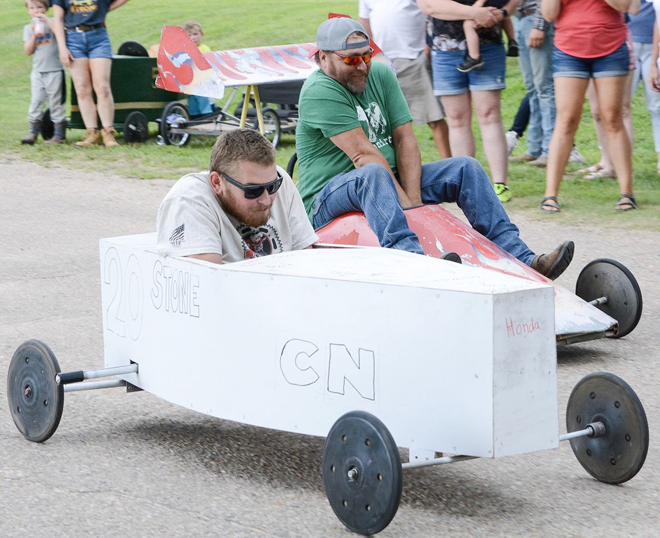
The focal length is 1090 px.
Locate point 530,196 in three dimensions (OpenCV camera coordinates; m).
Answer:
(1.51, -0.55, 8.23)

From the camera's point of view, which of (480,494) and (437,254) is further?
(437,254)

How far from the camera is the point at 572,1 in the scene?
705cm

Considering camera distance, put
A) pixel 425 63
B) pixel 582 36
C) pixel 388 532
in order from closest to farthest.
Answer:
1. pixel 388 532
2. pixel 582 36
3. pixel 425 63

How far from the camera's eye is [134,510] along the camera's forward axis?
3.10 metres

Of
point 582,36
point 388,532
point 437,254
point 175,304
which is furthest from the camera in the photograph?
point 582,36

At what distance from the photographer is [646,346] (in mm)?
4809

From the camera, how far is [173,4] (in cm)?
2645

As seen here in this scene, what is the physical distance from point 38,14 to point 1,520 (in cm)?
933

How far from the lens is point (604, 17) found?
691 cm

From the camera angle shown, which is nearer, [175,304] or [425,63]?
[175,304]

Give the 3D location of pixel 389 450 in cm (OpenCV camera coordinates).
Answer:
(15, 45, 271)

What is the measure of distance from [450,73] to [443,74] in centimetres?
6

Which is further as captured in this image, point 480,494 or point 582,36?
point 582,36

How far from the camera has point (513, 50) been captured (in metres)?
8.29

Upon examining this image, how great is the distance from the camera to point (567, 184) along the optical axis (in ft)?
28.6

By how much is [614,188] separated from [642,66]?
0.97 metres

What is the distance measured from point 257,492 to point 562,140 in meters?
4.63

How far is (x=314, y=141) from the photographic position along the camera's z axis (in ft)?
17.7

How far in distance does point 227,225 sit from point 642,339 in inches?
87.0

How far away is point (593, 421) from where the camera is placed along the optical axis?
10.5 ft

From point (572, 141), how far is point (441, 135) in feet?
4.59

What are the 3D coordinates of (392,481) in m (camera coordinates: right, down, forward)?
(0.15, 0.53, 2.70)
